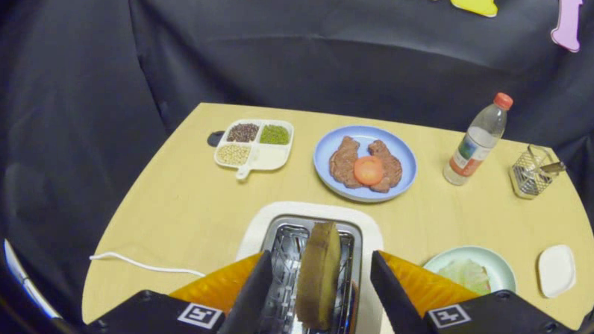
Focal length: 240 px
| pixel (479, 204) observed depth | 382 mm. |
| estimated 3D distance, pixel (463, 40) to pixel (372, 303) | 719 mm. |
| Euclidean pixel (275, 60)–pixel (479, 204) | 658 mm. |
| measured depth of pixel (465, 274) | 268 mm. |
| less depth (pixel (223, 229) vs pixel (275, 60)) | Pixel (223, 229). |
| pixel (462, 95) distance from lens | 576 mm. |
